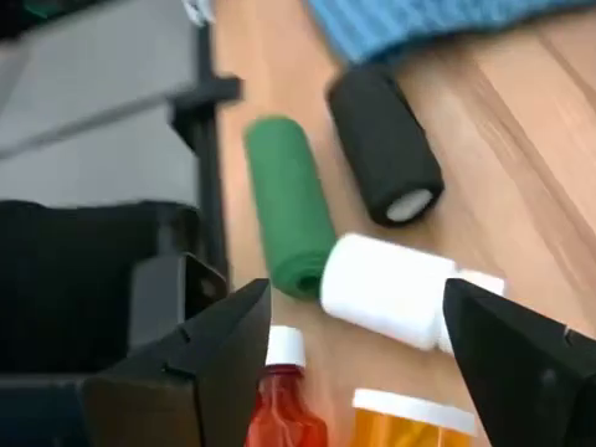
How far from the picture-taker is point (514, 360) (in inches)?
2.77

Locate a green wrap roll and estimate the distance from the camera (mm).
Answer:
(288, 203), 195 mm

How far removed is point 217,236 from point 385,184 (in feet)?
0.338

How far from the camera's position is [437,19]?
23.7 centimetres

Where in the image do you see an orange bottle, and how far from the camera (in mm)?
[406,420], 132 mm

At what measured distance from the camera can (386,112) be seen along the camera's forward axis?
8.24 inches

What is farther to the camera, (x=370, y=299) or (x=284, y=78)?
(x=284, y=78)

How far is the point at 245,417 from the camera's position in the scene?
0.082 m

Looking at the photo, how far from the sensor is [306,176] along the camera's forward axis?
0.685ft

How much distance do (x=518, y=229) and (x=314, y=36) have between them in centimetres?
21.0

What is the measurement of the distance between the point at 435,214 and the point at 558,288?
64 millimetres

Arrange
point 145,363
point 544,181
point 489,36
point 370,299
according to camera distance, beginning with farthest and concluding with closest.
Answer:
1. point 489,36
2. point 544,181
3. point 370,299
4. point 145,363

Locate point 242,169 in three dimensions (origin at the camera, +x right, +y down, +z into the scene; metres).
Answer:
(-0.035, -0.034, 0.258)

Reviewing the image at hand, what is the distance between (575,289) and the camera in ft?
0.543

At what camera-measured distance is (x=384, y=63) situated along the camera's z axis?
259 millimetres

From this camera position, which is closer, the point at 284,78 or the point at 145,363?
the point at 145,363

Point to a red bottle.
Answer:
(282,397)

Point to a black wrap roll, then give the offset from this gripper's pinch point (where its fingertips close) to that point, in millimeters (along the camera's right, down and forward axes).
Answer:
(384, 142), offset (27, -60, 90)

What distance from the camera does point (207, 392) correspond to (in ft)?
0.208

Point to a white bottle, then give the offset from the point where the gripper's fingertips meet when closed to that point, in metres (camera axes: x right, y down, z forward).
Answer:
(388,289), offset (0.020, 0.007, 0.049)

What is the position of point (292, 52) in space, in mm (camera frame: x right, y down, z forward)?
(-4, -129, 304)

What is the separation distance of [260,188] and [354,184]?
56 mm
